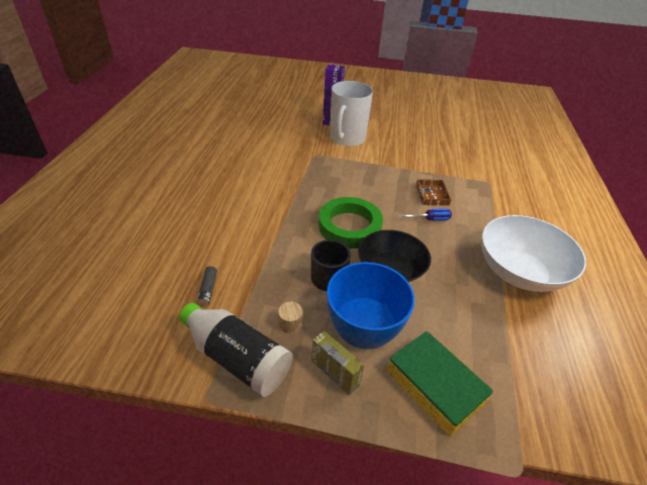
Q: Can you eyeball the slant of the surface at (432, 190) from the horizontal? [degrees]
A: 1
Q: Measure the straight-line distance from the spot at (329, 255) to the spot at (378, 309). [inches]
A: 5
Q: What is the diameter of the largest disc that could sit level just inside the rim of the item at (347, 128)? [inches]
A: 3
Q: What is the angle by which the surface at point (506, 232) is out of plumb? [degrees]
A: 36
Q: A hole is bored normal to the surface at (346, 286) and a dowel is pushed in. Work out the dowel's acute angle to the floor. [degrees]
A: 14
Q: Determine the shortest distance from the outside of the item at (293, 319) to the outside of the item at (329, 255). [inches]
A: 2
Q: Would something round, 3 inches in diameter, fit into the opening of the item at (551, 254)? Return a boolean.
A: true
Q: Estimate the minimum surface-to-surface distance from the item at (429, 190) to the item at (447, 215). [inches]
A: 1
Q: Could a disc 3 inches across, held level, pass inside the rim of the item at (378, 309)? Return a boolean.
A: true
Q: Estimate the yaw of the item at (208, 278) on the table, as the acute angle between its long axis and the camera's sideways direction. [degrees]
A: 90
